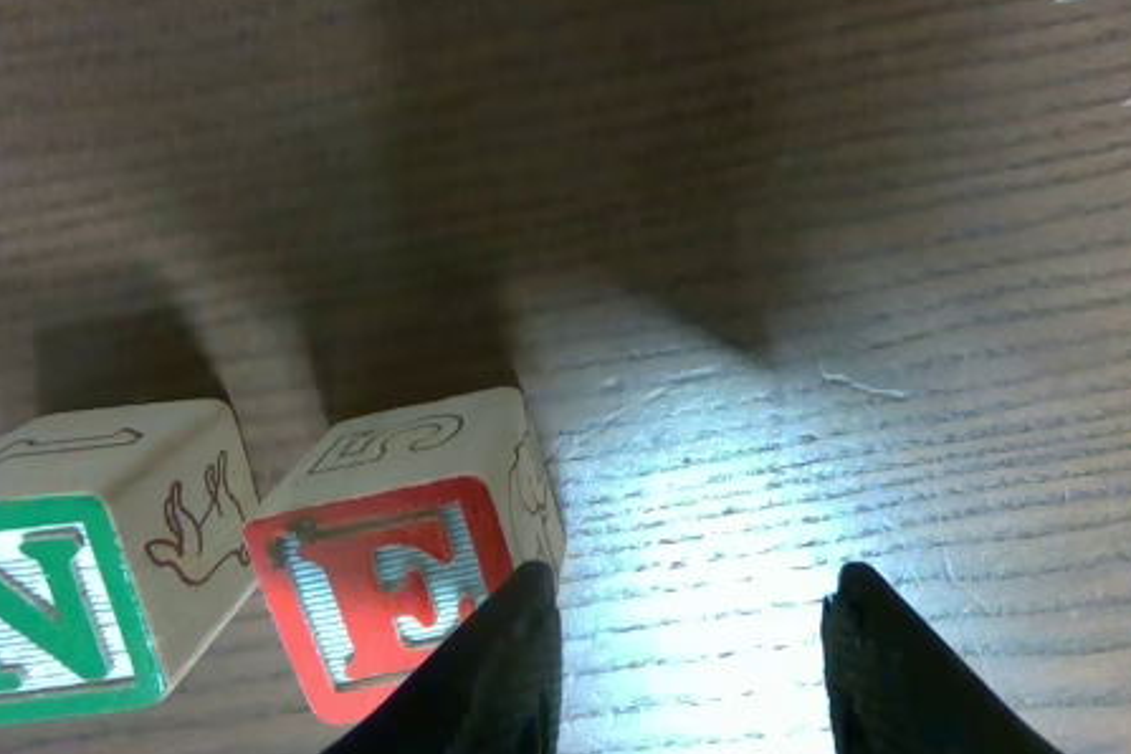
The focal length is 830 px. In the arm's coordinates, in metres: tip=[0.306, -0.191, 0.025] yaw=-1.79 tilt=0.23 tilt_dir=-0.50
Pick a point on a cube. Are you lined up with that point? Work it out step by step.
Cube: at (59, 562)
Where the gripper would land: (665, 483)
Error right in the picture: about -0.071 m
Error up in the picture: about 0.004 m
Picture right, in the arm's axes = (cos(yaw), sin(yaw)) = (cos(-1.79), sin(-1.79)) = (-0.217, -0.976)
Picture up, in the arm's axes = (-sin(yaw), cos(yaw)) = (0.976, -0.217)
Move = error right * picture right + error up * picture up = -0.071 * (-0.217, -0.976) + 0.004 * (0.976, -0.217) = (0.019, 0.068) m
New position = tip + move = (0.306, -0.191) + (0.019, 0.068) = (0.325, -0.123) m
Length of the move = sqrt(0.019^2 + 0.068^2) = 0.071 m
Lined up (within 0.02 m)? 0.071 >= 0.02, so no
